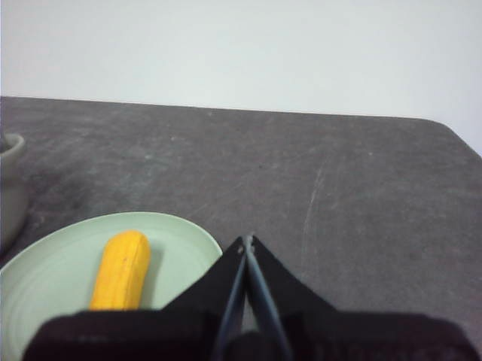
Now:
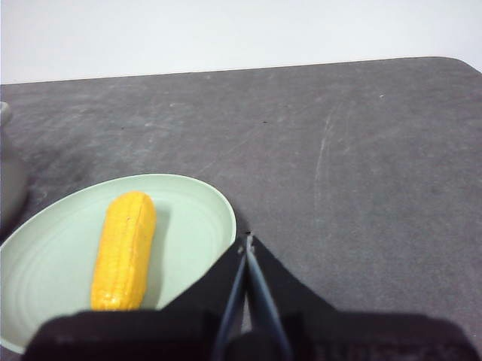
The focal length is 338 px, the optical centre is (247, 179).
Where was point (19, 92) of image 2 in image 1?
[23, 106]
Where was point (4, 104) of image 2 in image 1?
[20, 139]
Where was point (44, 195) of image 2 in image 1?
[41, 221]
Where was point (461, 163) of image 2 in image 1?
[438, 231]
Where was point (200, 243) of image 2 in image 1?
hidden
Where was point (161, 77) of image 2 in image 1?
[164, 109]
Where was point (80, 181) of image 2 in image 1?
[78, 209]
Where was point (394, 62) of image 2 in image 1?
[384, 120]
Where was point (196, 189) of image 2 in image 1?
[191, 232]
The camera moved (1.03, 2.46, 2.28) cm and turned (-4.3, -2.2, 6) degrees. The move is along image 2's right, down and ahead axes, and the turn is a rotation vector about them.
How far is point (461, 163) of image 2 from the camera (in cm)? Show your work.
In image 1: (438, 231)
Lens distortion: small
Without the rotation = (438, 231) rotated by (4.3, 2.2, -6) degrees = (457, 185)
Disparity in y = 185 - 163 = 22 px
Pixels from centre = 185 - 179 = 6 px
Depth = (focal length · move down - pixels from centre · move ahead) / disparity = (338 · 2.46 - 6 · 2.28) / 22 = (831.48 - 13.68) / 22 = 817.8 / 22 = 37.2 cm
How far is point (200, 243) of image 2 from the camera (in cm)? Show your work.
In image 1: hidden, so can't triangulate
Estimated depth ≈ 30.0 cm
